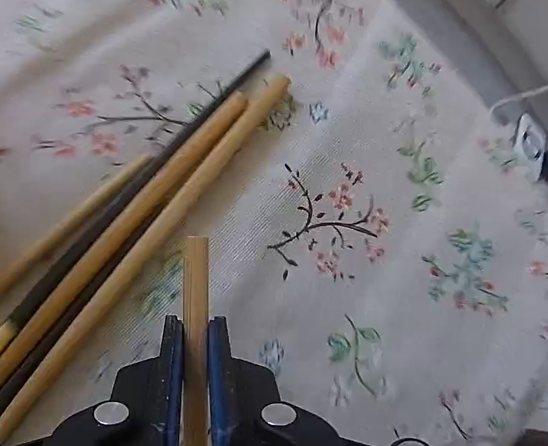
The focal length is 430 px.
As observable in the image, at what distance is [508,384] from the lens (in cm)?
18.4

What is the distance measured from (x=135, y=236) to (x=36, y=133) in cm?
6.0

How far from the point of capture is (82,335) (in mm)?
136

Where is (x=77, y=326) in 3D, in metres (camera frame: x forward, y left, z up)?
(0.136, 0.068, -0.037)

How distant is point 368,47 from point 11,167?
7.02 inches

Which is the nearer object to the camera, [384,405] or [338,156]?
[384,405]

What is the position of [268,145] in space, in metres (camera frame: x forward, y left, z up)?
(0.178, 0.002, 0.032)

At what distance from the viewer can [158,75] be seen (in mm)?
172

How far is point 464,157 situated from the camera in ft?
0.68

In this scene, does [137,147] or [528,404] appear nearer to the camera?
[137,147]

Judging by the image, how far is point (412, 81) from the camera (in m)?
0.21

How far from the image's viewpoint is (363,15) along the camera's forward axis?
213mm

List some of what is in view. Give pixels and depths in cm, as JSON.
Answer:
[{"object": "light bamboo chopstick", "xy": [196, 278], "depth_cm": 12.2}, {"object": "floral tablecloth", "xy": [373, 216], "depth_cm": 18.5}]

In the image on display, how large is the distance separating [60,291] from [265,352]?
0.259 feet

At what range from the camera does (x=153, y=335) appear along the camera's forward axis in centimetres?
14.6

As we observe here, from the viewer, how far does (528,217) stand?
213 mm

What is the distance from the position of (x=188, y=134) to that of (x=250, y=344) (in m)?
0.09
